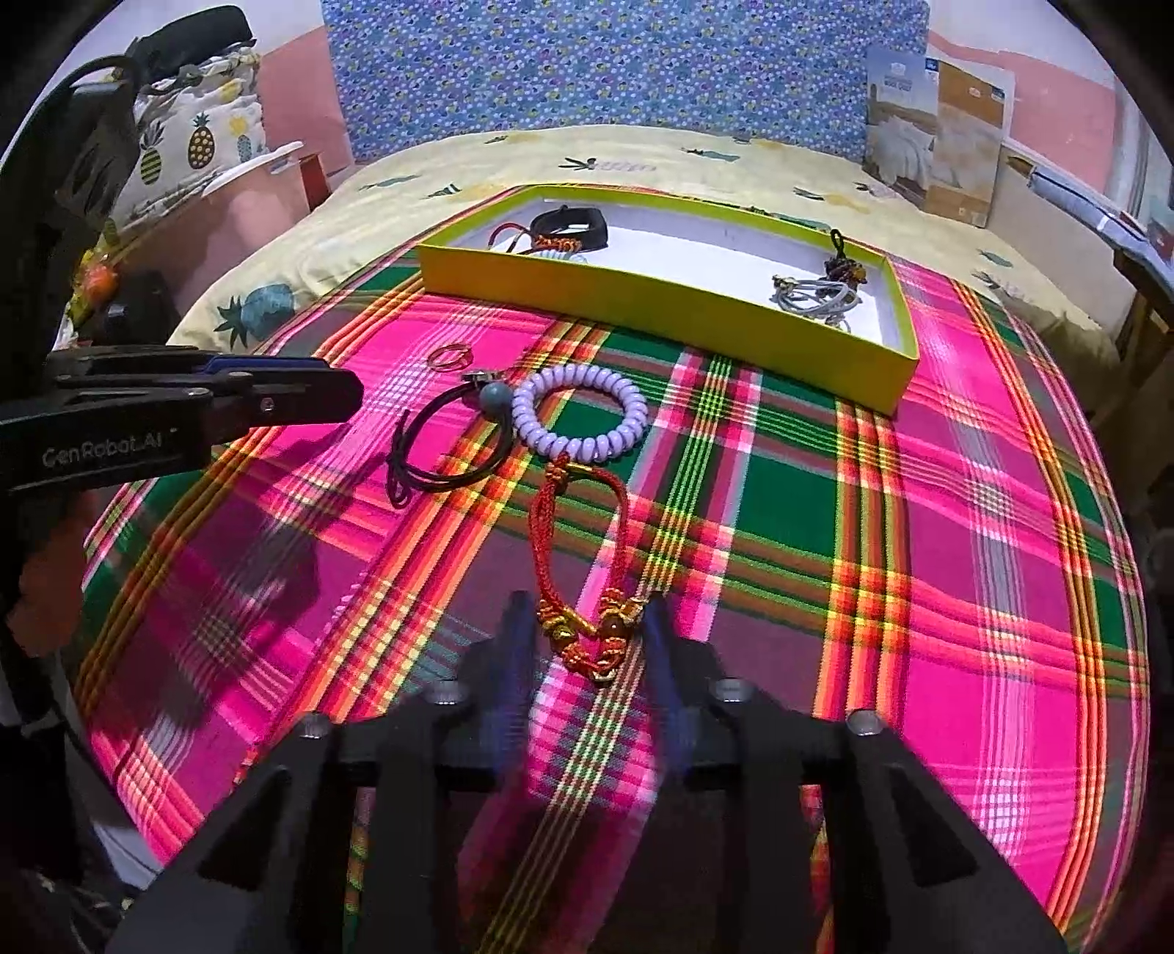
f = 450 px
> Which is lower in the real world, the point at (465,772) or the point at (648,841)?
The point at (648,841)
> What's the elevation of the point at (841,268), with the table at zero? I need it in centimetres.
2.3 cm
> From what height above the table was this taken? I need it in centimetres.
12.1 cm
